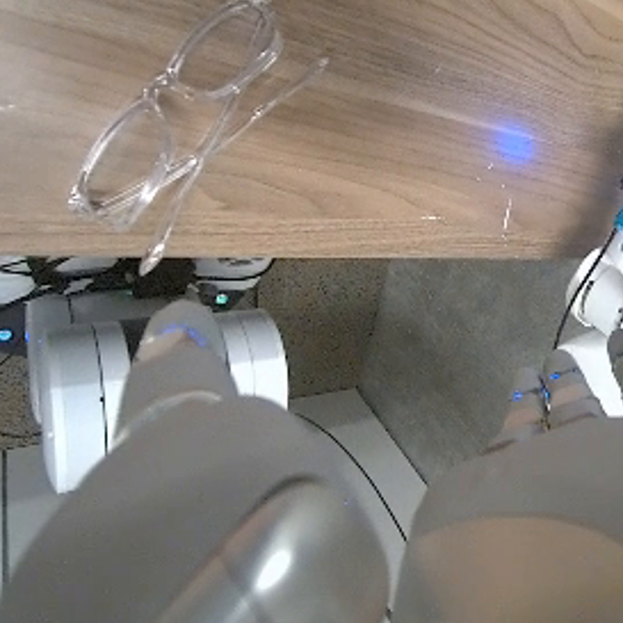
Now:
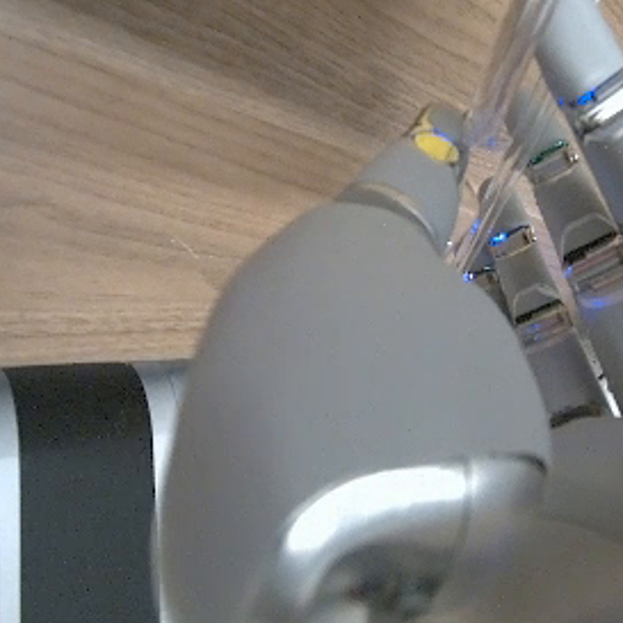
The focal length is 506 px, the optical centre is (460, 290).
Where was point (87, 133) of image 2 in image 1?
[97, 83]
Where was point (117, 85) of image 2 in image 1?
[110, 47]
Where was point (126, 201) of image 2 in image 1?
[133, 132]
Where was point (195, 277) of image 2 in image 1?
[195, 190]
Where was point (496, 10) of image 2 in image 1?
out of view
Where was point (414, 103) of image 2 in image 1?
[348, 36]
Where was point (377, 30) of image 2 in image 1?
out of view
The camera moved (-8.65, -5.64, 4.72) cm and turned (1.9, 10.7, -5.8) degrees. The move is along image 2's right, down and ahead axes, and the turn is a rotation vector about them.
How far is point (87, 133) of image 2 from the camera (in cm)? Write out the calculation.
Match in image 1: (97, 83)
Lens distortion: small, but non-square pixels can throw off triangulation
Depth by eye ≈ 16.3 cm
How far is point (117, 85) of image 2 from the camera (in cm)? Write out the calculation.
Match in image 1: (110, 47)
Lens distortion: small, but non-square pixels can throw off triangulation
Depth by eye ≈ 16.2 cm
